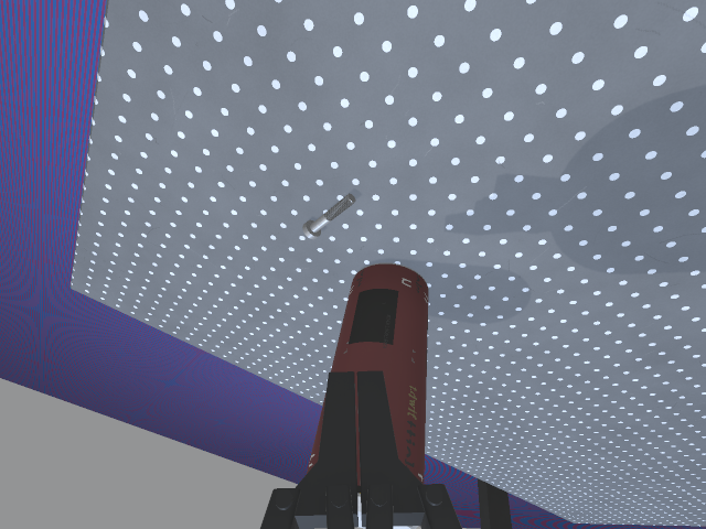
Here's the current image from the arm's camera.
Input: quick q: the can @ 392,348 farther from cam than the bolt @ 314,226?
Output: No.
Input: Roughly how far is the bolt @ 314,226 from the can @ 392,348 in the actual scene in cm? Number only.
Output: 8.2
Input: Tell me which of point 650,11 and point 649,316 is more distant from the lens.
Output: point 649,316
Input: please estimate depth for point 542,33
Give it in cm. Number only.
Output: 12.2
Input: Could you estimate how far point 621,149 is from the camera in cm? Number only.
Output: 14.5
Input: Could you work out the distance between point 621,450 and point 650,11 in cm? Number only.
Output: 42.0
